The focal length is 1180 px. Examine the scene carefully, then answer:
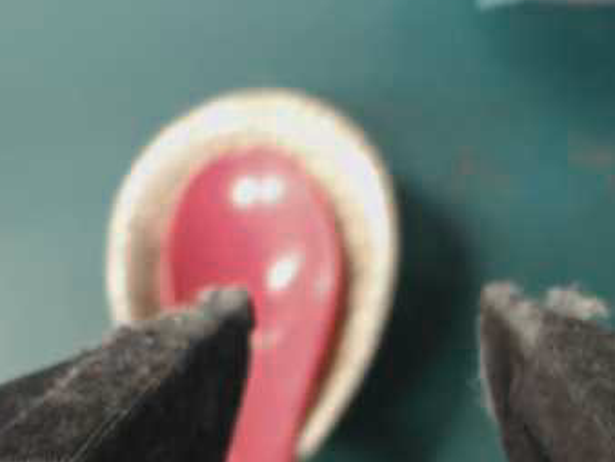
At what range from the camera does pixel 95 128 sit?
0.307 metres

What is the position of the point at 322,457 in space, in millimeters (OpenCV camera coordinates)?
(3, 50, 261)

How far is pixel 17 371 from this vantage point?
0.282 m

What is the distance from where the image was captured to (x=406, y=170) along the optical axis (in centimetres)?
28.8

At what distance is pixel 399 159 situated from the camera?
11.39 inches

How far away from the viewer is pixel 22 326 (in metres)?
0.287

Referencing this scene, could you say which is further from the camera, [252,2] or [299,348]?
[252,2]

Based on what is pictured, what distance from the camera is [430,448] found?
0.847 ft

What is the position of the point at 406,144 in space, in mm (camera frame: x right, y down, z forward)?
(24, -21, 291)

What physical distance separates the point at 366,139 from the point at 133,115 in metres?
0.061

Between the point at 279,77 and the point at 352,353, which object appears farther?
the point at 279,77

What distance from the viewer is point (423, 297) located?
0.897ft

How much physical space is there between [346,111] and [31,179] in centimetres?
8.1

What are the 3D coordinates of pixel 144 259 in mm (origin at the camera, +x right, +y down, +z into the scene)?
(-36, 6, 262)

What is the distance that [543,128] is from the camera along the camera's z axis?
286 millimetres

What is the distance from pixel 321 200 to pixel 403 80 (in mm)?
52

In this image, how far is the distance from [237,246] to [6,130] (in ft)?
0.266

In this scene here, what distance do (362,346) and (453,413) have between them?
0.032 meters

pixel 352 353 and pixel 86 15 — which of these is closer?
pixel 352 353

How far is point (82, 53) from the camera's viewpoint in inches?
12.56

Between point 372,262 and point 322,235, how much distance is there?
14 millimetres
